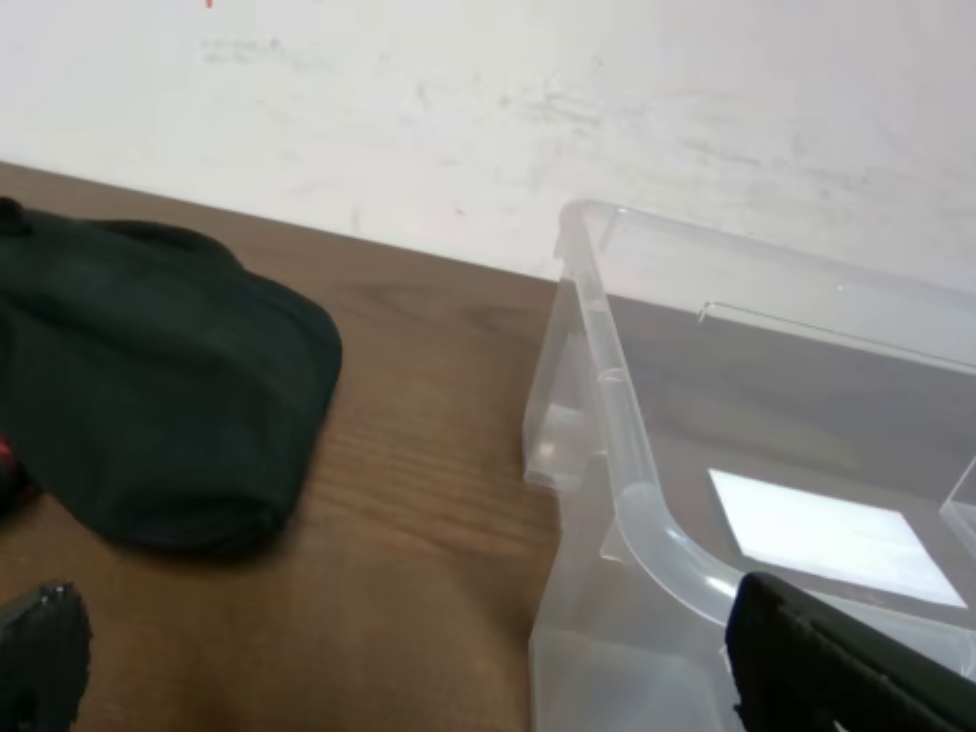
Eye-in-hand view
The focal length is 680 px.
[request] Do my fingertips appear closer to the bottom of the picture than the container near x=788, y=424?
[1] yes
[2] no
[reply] [1]
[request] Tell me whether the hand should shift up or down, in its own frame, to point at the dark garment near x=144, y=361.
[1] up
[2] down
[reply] [2]
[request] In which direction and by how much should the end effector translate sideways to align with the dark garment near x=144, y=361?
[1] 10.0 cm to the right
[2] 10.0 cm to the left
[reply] [2]
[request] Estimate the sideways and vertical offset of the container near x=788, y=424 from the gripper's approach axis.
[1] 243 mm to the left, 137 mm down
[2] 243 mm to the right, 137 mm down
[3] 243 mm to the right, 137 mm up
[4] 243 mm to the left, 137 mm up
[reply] [2]
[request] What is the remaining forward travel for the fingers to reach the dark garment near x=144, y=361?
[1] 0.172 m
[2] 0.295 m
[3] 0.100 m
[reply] [1]
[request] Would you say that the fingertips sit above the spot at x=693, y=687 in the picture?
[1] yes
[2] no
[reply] [1]
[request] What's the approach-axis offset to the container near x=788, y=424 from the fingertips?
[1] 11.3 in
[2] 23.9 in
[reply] [1]
